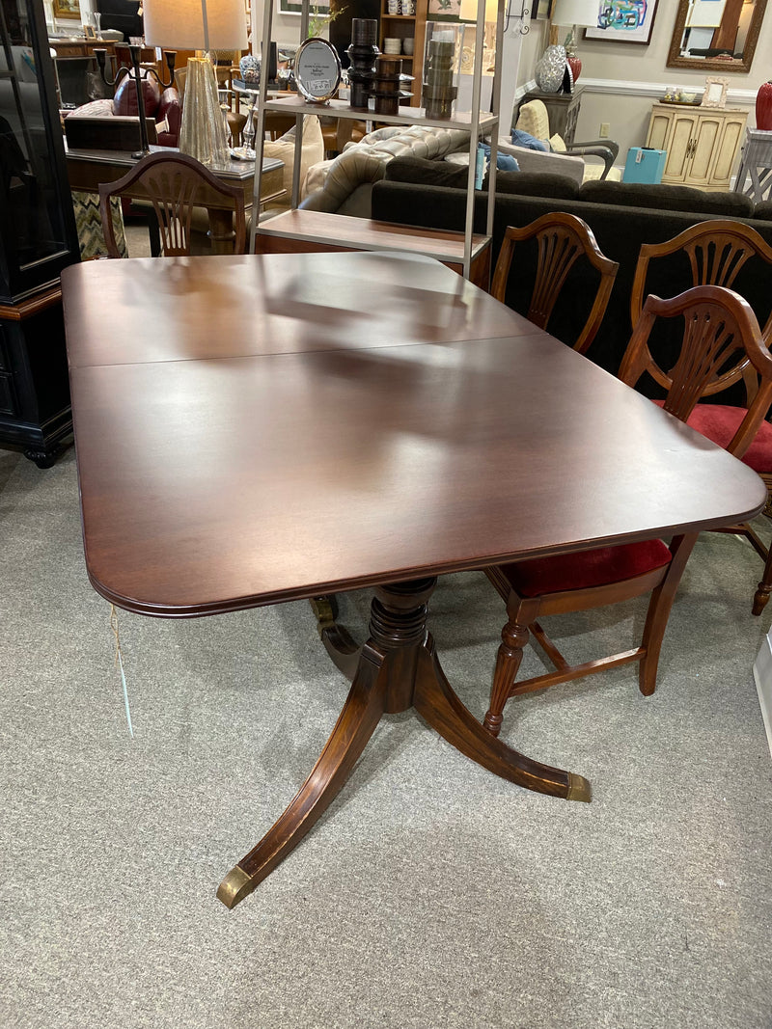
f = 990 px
Prompt: Would you mind estimating how wide the throw pillow at pixel 306,152 is?
1) 0.71 metres
2) 0.46 metres
3) 1.69 metres
4) 1.10 metres
Response: 2

Prompt: width of the table pedestal base?
1) 1.36 metres
2) 6.10 metres
3) 0.64 metres
4) 2.88 metres
Response: 3

Prompt: How far does the camera sit from the table pedestal base?
1) 3.28 metres
2) 2.03 metres
Response: 2

Prompt: Tell me the distance between the table pedestal base at pixel 372,697 and the red velvet chair seat at pixel 586,568.
1) 0.88 metres
2) 0.53 metres
Response: 2

